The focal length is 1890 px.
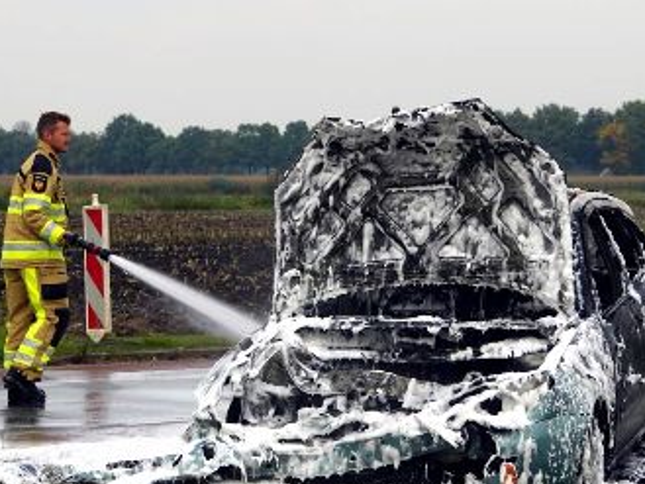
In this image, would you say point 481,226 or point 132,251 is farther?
point 132,251

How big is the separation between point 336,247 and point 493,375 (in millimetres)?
1664

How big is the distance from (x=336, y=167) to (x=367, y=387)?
6.02 feet

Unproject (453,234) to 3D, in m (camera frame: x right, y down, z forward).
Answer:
(0.72, -0.04, 10.39)

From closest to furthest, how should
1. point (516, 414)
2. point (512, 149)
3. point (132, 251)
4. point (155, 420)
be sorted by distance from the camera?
point (516, 414)
point (512, 149)
point (155, 420)
point (132, 251)

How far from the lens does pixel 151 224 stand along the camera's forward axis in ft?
163

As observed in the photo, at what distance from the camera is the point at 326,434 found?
8803 mm

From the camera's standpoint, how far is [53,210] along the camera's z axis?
46.5ft

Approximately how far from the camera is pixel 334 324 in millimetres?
10034

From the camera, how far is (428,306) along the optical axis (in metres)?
10.3

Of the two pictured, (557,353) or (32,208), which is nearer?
(557,353)

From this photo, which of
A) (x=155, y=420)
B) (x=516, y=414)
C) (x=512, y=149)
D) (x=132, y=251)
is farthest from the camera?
(x=132, y=251)

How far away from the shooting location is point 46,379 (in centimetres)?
1631

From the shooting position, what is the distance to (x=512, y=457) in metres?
8.47

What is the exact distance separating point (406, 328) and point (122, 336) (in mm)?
10902

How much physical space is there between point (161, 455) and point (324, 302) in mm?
1276

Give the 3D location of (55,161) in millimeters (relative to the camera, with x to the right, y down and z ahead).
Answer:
(-2018, -608, 14288)

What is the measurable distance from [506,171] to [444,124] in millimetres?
427

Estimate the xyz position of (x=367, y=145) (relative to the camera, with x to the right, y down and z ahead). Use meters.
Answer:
(0.25, -0.54, 10.57)

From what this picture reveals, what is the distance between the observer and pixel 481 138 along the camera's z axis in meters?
10.2

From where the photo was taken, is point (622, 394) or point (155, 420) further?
point (155, 420)

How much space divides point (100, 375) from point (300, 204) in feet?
20.7

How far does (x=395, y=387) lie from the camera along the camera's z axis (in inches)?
361
